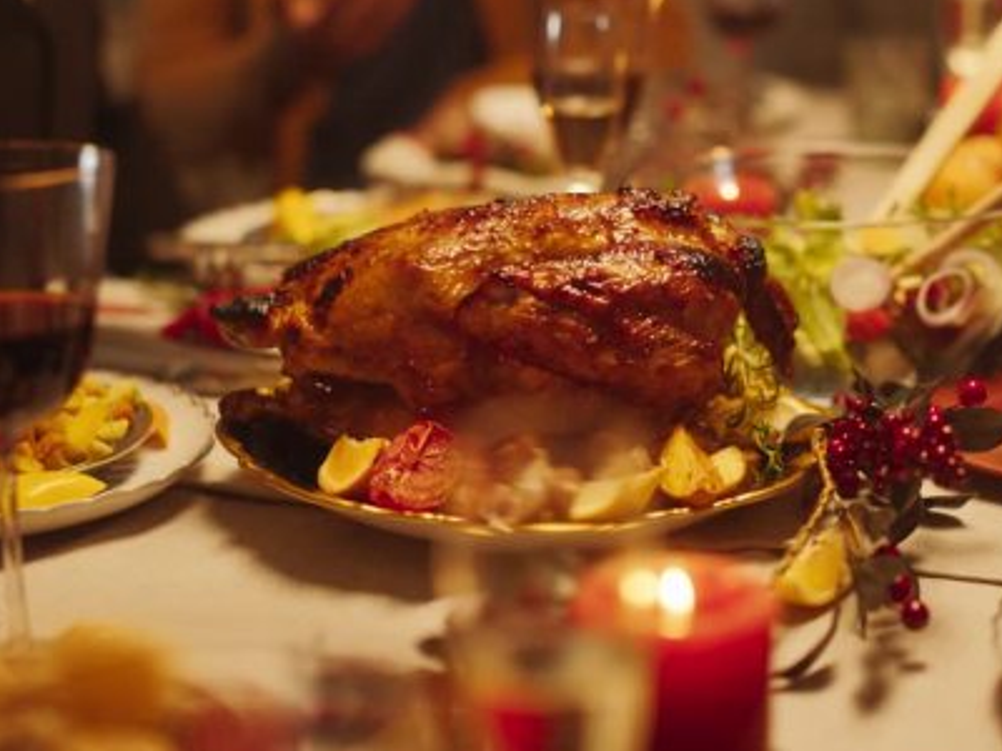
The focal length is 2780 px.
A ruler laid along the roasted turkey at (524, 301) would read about 12.4 in.
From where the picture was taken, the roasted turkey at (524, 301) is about 60.5 in away.
